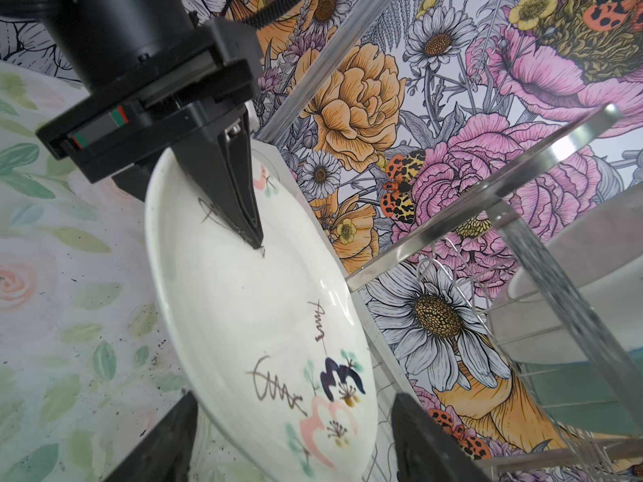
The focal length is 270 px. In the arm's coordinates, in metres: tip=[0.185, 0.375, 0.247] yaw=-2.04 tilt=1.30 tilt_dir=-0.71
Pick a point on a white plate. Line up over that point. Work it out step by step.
White plate: pixel (261, 320)
Where the gripper would land: (256, 423)
Offset right in the picture ≈ 0.006 m
Offset up in the picture ≈ 0.050 m
Picture right, in the arm's axes = (cos(yaw), sin(yaw)) = (cos(-2.04), sin(-2.04)) = (-0.452, -0.892)
Picture up, in the arm's axes = (-sin(yaw), cos(yaw)) = (0.892, -0.452)
Move = offset right × picture right + offset up × picture up = 0.006 × (-0.452, -0.892) + 0.050 × (0.892, -0.452) = (0.042, -0.028) m
New position = tip + move = (0.185, 0.375) + (0.042, -0.028) = (0.227, 0.347) m
Distance to move = √(0.042² + (-0.028)²) = 0.050 m
Lined up before moving (within 0.02 m)? 0.050 ≥ 0.02, so no
